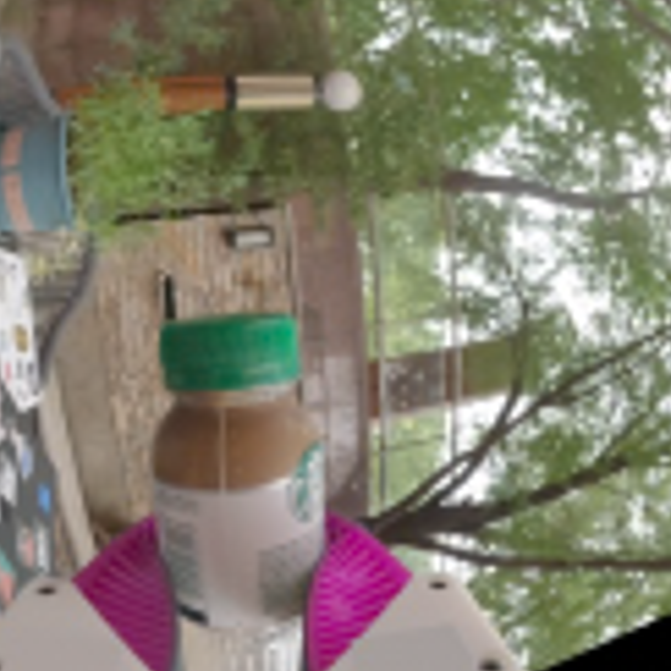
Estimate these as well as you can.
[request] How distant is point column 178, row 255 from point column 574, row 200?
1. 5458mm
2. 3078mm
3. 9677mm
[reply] 2
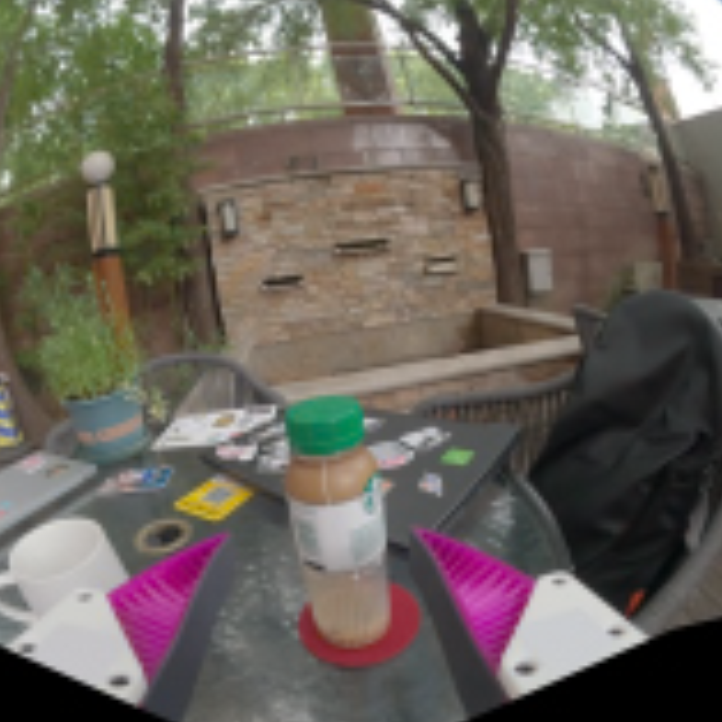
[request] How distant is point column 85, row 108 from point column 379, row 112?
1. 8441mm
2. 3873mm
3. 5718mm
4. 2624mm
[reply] 4
